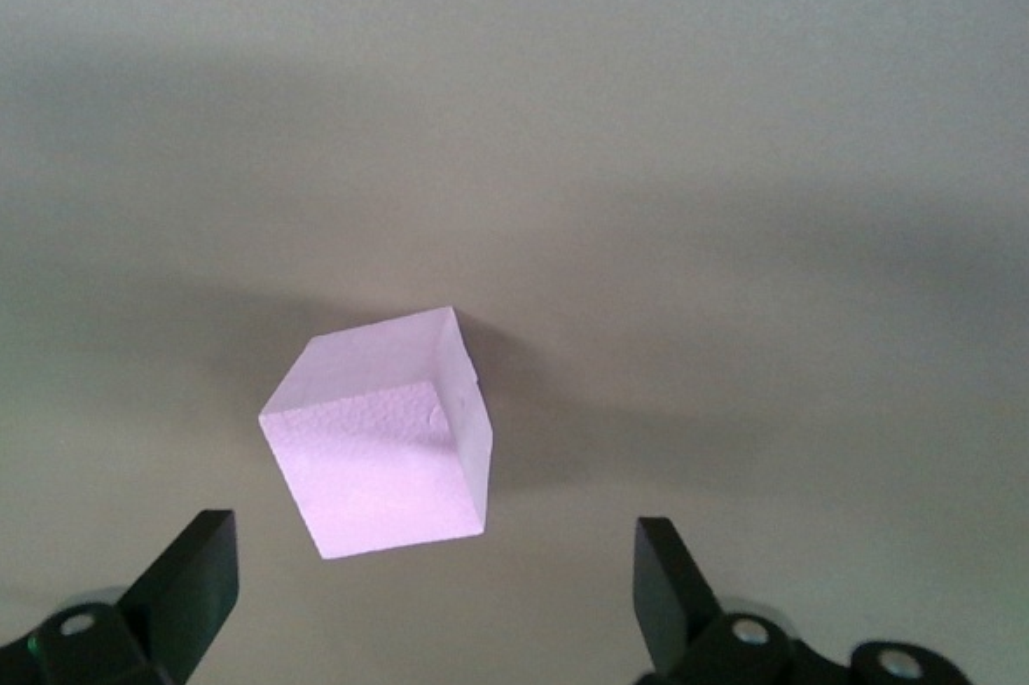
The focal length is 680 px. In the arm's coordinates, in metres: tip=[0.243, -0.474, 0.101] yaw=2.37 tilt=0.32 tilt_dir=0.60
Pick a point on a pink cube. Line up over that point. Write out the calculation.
Pink cube: at (381, 435)
Where the gripper would land: (456, 422)
Gap right in the picture ≈ -0.023 m
Gap up in the picture ≈ 0.000 m
Picture right, in the arm's axes = (cos(yaw), sin(yaw)) = (cos(2.37), sin(2.37)) = (-0.717, 0.697)
Picture up, in the arm's axes = (-sin(yaw), cos(yaw)) = (-0.697, -0.717)
Move = gap right × picture right + gap up × picture up = -0.023 × (-0.717, 0.697) + 0.000 × (-0.697, -0.717) = (0.016, -0.016) m
New position = tip + move = (0.243, -0.474) + (0.016, -0.016) = (0.259, -0.490) m
Distance to move = √(0.016² + (-0.016)²) = 0.023 m
Lined up to begin with (within 0.02 m)? 0.023 ≥ 0.02, so no
